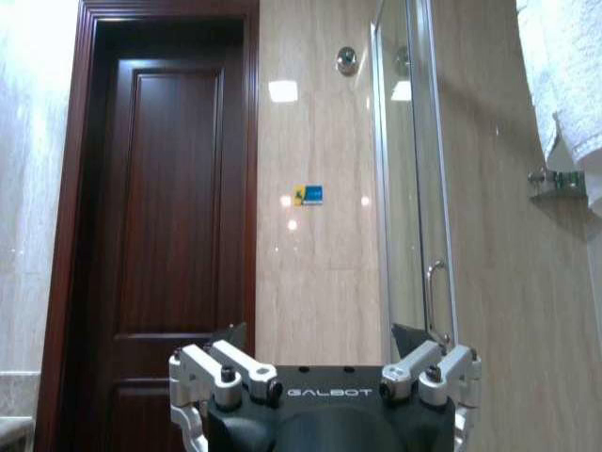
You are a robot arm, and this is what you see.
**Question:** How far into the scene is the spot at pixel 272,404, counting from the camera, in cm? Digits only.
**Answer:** 12.1

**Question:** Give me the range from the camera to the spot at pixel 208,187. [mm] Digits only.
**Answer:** 1394

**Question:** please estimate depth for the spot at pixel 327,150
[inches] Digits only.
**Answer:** 52.0

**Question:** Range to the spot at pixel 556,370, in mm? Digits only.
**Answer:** 1171

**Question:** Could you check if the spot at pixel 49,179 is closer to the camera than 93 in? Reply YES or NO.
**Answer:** YES

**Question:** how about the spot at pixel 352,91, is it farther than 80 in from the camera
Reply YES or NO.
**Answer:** NO

